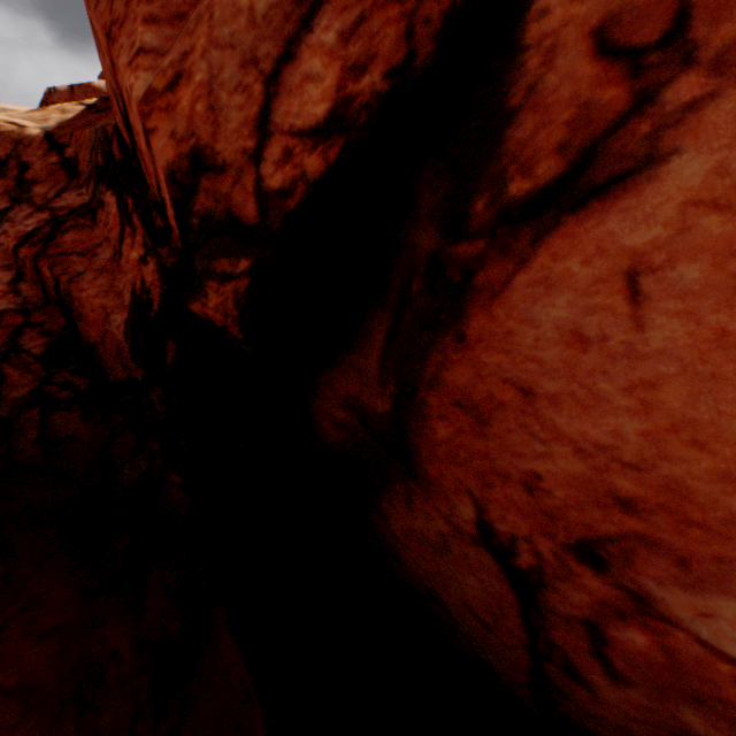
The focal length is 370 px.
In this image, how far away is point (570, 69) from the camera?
3.08m

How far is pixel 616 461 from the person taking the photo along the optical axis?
3.28 m

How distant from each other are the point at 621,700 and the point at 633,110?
5279 millimetres

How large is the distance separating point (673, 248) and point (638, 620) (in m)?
3.26

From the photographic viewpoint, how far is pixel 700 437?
2.87 metres

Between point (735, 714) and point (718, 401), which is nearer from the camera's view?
point (718, 401)

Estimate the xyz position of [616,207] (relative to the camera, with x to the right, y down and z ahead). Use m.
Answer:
(2.03, -1.31, 3.00)

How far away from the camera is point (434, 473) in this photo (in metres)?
4.77

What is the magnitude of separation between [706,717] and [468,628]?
2.47 metres

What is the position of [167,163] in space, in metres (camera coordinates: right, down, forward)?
(-2.37, -2.41, 4.34)

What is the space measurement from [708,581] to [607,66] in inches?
165

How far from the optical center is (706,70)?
8.34ft

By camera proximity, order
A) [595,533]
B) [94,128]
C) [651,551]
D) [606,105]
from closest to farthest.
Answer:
1. [606,105]
2. [651,551]
3. [595,533]
4. [94,128]

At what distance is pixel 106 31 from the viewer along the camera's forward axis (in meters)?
4.46

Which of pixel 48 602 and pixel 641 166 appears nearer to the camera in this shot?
pixel 641 166

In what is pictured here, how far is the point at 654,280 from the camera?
2.90m

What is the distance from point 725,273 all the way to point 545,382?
1506mm

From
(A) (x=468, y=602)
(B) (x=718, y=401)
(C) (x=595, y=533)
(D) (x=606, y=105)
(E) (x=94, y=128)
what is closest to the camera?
(B) (x=718, y=401)

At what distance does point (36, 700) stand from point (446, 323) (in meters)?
4.85

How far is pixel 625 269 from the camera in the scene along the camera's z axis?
3.02 metres

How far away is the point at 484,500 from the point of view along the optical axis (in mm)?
4270

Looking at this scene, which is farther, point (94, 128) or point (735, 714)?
point (94, 128)

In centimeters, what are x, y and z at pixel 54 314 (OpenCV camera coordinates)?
(-551, -94, 647)
